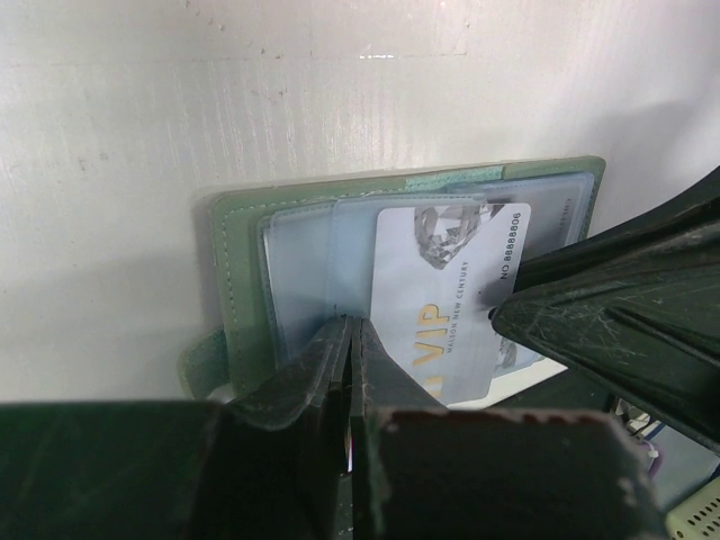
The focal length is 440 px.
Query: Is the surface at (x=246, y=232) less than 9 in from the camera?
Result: yes
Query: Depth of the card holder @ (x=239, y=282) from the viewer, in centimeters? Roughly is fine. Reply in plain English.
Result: The z-distance from the camera to the card holder @ (x=239, y=282) is 12 cm.
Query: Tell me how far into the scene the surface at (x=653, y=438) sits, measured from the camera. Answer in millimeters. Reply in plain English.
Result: The surface at (x=653, y=438) has a depth from the camera of 404 mm.
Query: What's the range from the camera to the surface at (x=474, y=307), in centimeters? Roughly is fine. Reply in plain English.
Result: The distance between the lens and the surface at (x=474, y=307) is 17 cm.
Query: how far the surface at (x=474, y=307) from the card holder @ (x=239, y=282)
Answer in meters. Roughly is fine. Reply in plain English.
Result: A string stretched from the surface at (x=474, y=307) to the card holder @ (x=239, y=282) would measure 0.09 m.
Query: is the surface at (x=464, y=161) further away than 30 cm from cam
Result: no
